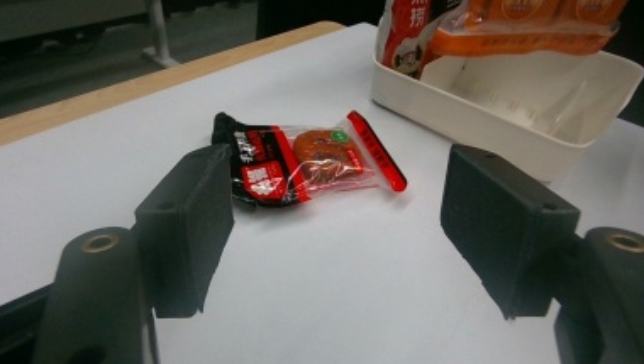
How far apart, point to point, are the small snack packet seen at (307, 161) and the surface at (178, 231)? Approximately 0.240 m.
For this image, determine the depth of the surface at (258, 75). Approximately 0.451 m.
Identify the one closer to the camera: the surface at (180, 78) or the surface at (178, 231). The surface at (178, 231).
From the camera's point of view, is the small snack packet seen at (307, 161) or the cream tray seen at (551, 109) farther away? The cream tray.
